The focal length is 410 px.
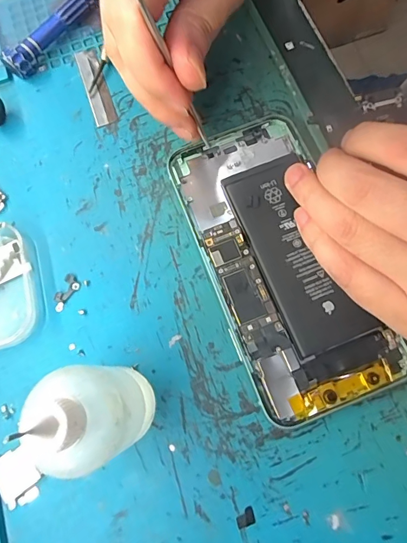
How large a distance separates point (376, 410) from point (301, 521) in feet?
0.18

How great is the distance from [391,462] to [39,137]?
0.24m

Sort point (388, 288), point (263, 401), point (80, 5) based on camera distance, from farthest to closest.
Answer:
point (80, 5), point (263, 401), point (388, 288)

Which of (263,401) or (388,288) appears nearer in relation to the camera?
(388,288)

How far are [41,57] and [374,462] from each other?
28.5 cm

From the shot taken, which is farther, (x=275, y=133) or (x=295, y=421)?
(x=275, y=133)

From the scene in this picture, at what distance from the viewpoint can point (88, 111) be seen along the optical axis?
0.24m

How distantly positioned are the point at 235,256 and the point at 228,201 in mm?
31

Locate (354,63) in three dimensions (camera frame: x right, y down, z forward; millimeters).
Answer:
(439, -606, 1126)

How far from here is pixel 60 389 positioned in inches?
5.49

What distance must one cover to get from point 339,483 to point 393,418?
3.7cm

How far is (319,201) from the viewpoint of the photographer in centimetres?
18.3

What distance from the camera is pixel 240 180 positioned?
0.21 meters

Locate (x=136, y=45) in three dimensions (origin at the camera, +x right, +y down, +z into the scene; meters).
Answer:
(-0.027, -0.090, 0.156)

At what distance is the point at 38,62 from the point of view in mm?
246

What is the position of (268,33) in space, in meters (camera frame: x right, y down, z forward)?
(0.040, -0.147, 0.239)

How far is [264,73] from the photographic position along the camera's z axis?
23.3 cm

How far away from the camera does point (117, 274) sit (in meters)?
0.21

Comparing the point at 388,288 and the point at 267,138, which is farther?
the point at 267,138

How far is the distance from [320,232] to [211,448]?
4.29 inches

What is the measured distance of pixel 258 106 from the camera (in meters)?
0.23

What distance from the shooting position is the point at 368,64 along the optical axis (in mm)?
1128

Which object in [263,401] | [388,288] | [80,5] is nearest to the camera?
[388,288]
